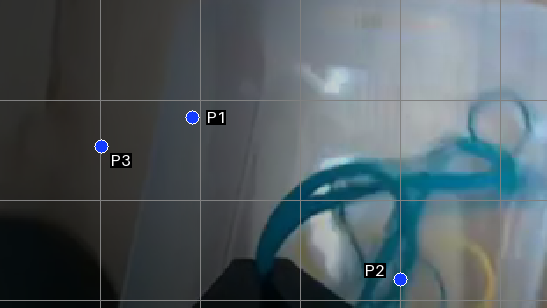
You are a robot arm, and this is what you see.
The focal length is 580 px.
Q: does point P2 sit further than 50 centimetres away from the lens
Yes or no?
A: No.
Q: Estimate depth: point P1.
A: Somewhere near 30.0 centimetres.
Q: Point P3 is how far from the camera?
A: Its depth is about 31.4 centimetres.
